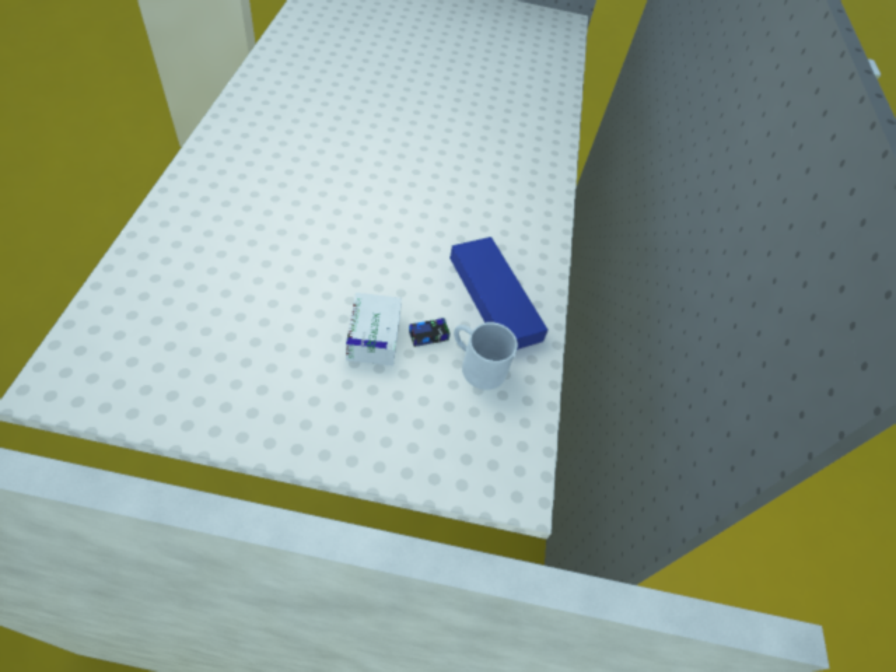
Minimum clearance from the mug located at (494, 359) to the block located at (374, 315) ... 10 cm
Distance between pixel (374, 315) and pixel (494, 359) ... 23 cm
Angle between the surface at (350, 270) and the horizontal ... 0°
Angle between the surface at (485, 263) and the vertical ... 90°
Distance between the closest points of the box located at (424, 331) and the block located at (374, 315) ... 2 cm
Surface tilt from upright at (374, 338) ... 90°
